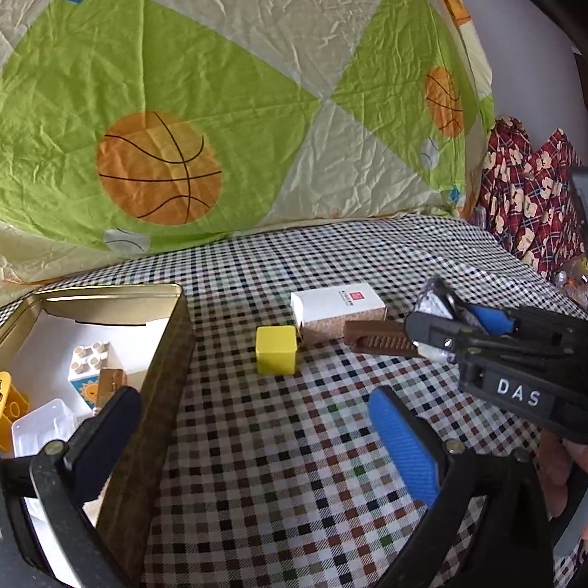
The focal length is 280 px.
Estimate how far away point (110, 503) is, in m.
0.086
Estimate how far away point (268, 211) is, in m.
0.383
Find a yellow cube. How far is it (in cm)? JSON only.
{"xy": [277, 349], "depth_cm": 19.4}
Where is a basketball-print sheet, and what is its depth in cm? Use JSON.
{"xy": [217, 113], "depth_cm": 27.8}
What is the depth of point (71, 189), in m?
0.268
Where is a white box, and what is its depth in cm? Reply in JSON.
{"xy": [337, 302], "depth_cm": 23.0}
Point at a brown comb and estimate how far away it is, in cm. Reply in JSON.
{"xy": [382, 339], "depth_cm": 20.3}
